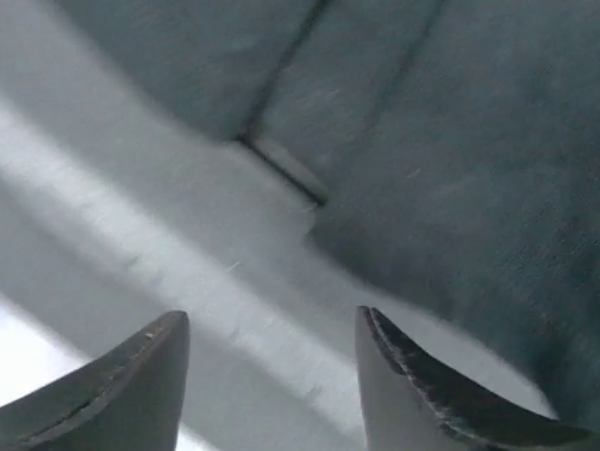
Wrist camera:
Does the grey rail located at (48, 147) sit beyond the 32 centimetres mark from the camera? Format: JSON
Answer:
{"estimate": false}
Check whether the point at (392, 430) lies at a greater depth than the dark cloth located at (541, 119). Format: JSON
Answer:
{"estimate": false}
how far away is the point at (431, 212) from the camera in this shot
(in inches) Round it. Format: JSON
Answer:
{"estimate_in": 6}
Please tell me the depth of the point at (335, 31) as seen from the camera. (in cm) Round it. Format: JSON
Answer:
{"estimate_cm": 14}
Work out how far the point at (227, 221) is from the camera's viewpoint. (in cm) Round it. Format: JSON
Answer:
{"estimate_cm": 18}
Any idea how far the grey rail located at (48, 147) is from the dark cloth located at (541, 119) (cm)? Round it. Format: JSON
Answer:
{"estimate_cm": 15}
